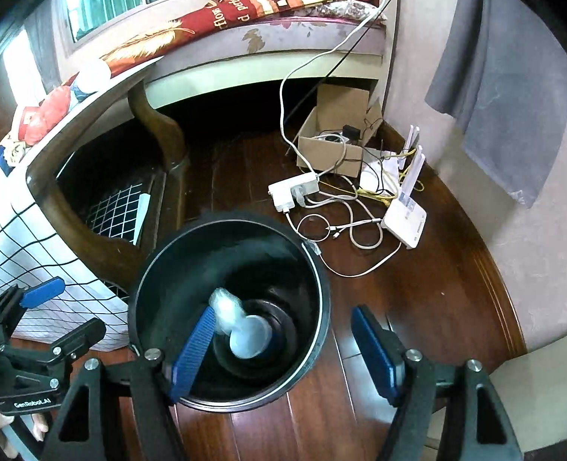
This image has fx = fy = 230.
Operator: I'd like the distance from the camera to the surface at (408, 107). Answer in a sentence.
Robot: The distance between the lens and the surface at (408, 107) is 620 mm.
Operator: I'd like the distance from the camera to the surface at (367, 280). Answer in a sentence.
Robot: The distance between the lens and the surface at (367, 280) is 486 mm.
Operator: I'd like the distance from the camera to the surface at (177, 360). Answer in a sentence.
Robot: The distance between the lens and the surface at (177, 360) is 65 mm.
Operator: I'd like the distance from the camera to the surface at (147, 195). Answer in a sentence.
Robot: The distance between the lens and the surface at (147, 195) is 578 mm.
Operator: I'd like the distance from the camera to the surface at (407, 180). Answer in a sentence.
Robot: The distance between the lens and the surface at (407, 180) is 562 mm.
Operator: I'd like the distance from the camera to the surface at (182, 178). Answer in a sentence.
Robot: The distance between the lens and the surface at (182, 178) is 619 mm.
